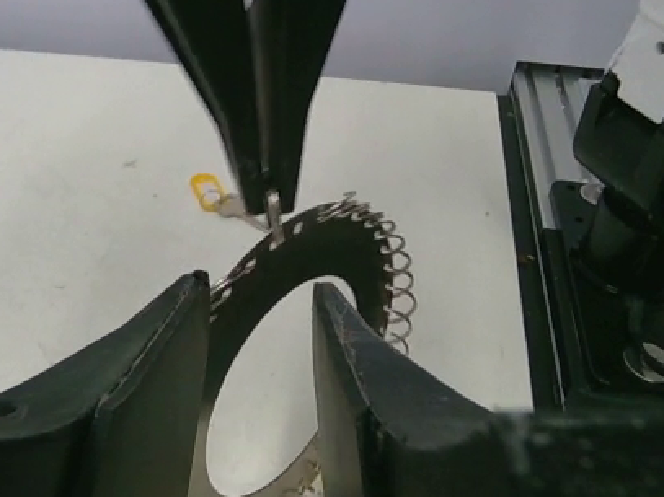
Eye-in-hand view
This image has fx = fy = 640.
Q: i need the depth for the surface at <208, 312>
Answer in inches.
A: ~5.5 inches
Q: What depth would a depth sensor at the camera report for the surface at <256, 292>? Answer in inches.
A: ~7.3 inches
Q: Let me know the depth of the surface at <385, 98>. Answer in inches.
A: ~24.9 inches
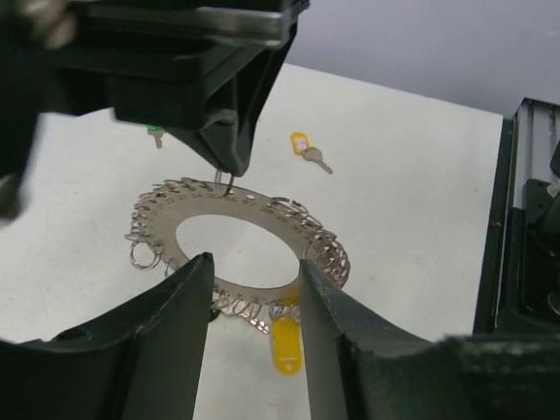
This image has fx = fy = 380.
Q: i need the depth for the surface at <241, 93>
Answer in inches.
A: ~6.1 inches
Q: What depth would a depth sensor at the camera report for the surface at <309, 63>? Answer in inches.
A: ~27.9 inches
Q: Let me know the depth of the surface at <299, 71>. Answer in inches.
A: ~25.8 inches
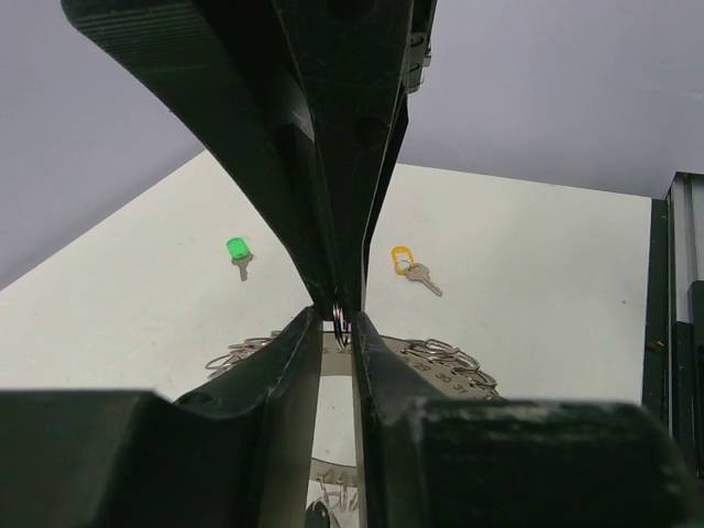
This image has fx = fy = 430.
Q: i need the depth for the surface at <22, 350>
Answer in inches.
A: ~18.2 inches
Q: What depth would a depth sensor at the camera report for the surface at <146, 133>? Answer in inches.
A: ~27.3 inches
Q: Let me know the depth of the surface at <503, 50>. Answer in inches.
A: ~21.3 inches
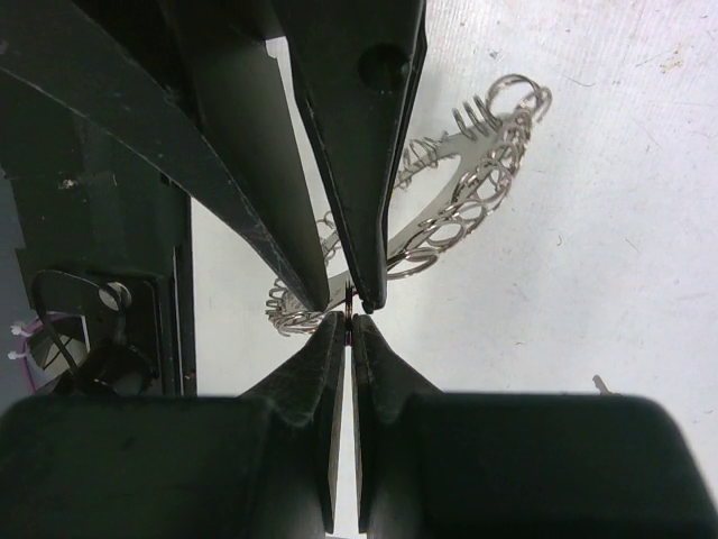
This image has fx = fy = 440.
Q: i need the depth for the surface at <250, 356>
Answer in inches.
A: ~17.4 inches
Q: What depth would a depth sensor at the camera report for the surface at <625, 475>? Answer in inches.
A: ~1.2 inches
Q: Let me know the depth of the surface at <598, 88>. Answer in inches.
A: ~12.7 inches
